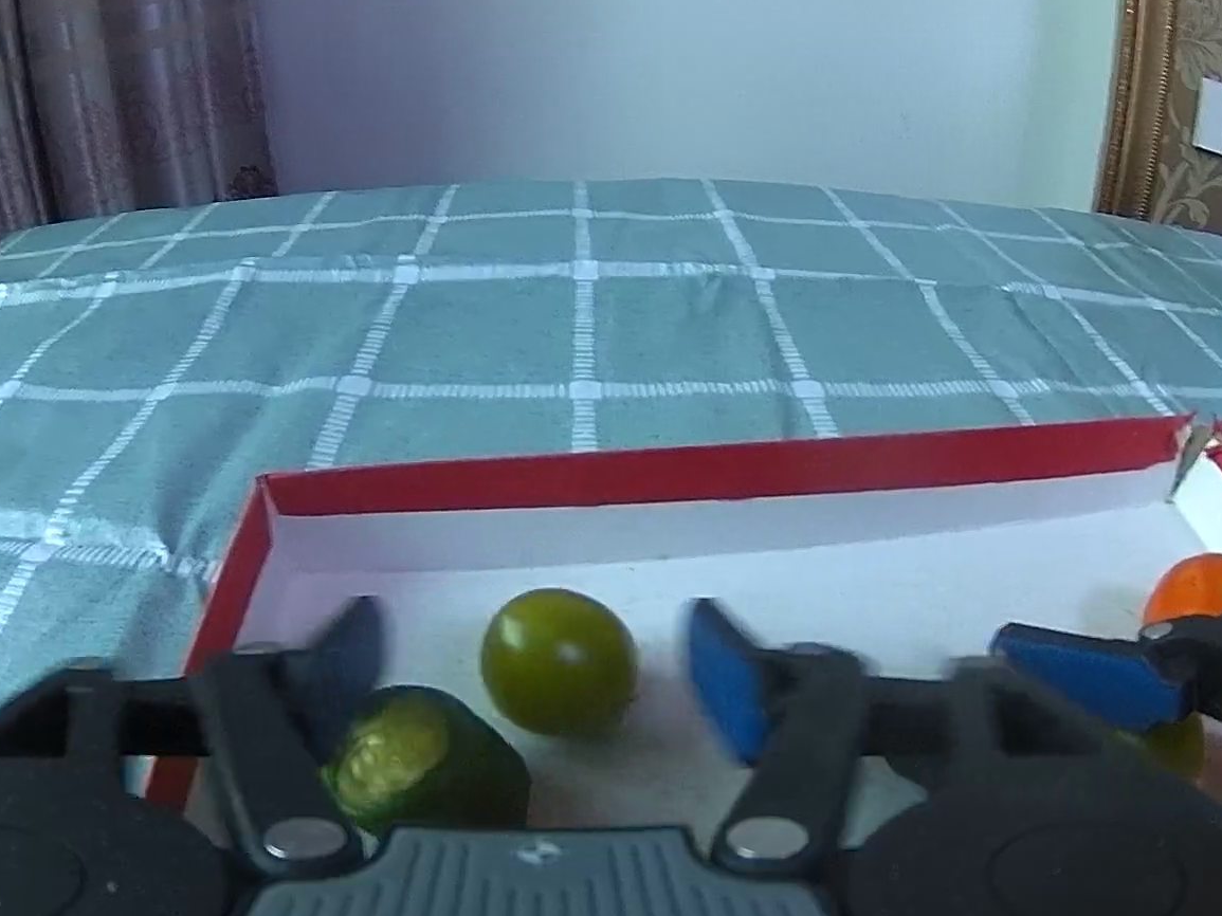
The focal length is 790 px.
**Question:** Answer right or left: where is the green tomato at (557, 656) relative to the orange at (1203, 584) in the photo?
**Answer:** left

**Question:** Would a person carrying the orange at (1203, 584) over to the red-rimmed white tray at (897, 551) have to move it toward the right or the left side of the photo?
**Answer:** left

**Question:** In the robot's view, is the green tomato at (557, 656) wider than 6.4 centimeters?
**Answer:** no

